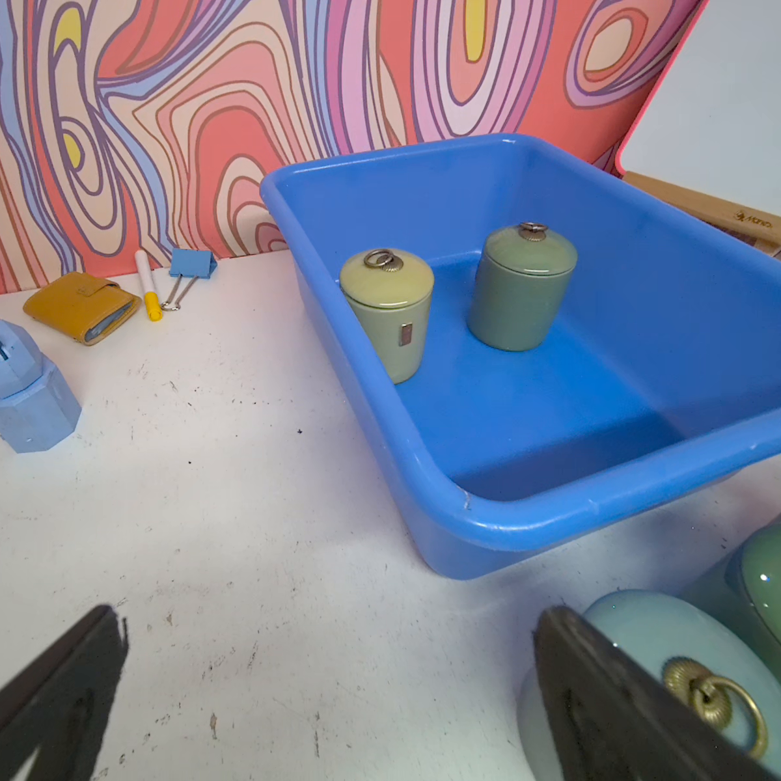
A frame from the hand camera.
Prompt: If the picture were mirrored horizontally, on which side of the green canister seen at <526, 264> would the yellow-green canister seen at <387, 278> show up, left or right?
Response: Right

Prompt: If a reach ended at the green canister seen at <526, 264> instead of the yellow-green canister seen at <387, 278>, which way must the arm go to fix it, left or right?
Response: Left

